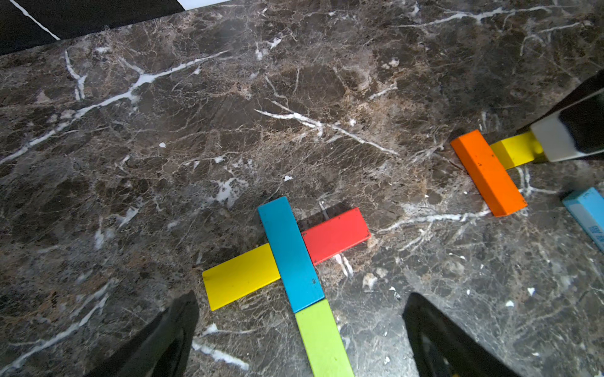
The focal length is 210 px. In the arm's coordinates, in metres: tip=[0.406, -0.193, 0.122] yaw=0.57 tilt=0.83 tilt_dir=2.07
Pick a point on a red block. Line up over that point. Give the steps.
Red block: pixel (343, 232)
Spot straight below the gripper: (288, 286)
Gap right in the image ≈ 0.049 m
Gap up in the image ≈ 0.042 m
Image right, in the arm's axes = (cos(yaw), sin(yaw)) = (cos(0.57), sin(0.57)) = (0.842, 0.540)
Image up, in the arm's axes = (-sin(yaw), cos(yaw)) = (-0.540, 0.842)
Move = gap right × image right + gap up × image up = 0.049 × (0.842, 0.540) + 0.042 × (-0.540, 0.842) = (0.019, 0.062) m
New position = tip + move = (0.406, -0.193) + (0.019, 0.062) = (0.425, -0.131) m
Length of the move = √(0.019² + 0.062²) = 0.065 m
Lined up to begin with (within 0.02 m)? 0.065 ≥ 0.02, so no
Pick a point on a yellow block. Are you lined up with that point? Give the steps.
Yellow block: pixel (244, 274)
Spot straight below the gripper: (288, 286)
Gap right in the image ≈ -0.038 m
Gap up in the image ≈ 0.009 m
Image right, in the arm's axes = (cos(yaw), sin(yaw)) = (cos(0.57), sin(0.57)) = (0.842, 0.540)
Image up, in the arm's axes = (-sin(yaw), cos(yaw)) = (-0.540, 0.842)
Move = gap right × image right + gap up × image up = -0.038 × (0.842, 0.540) + 0.009 × (-0.540, 0.842) = (-0.037, -0.013) m
New position = tip + move = (0.406, -0.193) + (-0.037, -0.013) = (0.369, -0.206) m
Length of the move = √((-0.037)² + (-0.013)²) = 0.039 m
Lined up (within 0.02 m)? 0.039 ≥ 0.02, so no
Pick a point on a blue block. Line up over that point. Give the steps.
Blue block: pixel (290, 253)
Spot straight below the gripper: (288, 286)
Gap right in the image ≈ 0.001 m
Gap up in the image ≈ 0.024 m
Image right, in the arm's axes = (cos(yaw), sin(yaw)) = (cos(0.57), sin(0.57)) = (0.842, 0.540)
Image up, in the arm's axes = (-sin(yaw), cos(yaw)) = (-0.540, 0.842)
Move = gap right × image right + gap up × image up = 0.001 × (0.842, 0.540) + 0.024 × (-0.540, 0.842) = (-0.012, 0.021) m
New position = tip + move = (0.406, -0.193) + (-0.012, 0.021) = (0.394, -0.172) m
Length of the move = √((-0.012)² + 0.021²) = 0.024 m
Lined up to begin with (within 0.02 m)? 0.024 ≥ 0.02, so no
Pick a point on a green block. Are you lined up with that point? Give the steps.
Green block: pixel (328, 357)
Spot straight below the gripper: (288, 286)
Gap right in the image ≈ 0.032 m
Gap up in the image ≈ -0.049 m
Image right, in the arm's axes = (cos(yaw), sin(yaw)) = (cos(0.57), sin(0.57)) = (0.842, 0.540)
Image up, in the arm's axes = (-sin(yaw), cos(yaw)) = (-0.540, 0.842)
Move = gap right × image right + gap up × image up = 0.032 × (0.842, 0.540) + (-0.049) × (-0.540, 0.842) = (0.053, -0.024) m
New position = tip + move = (0.406, -0.193) + (0.053, -0.024) = (0.459, -0.217) m
Length of the move = √(0.053² + (-0.024)²) = 0.058 m
Lined up (within 0.02 m)? 0.058 ≥ 0.02, so no
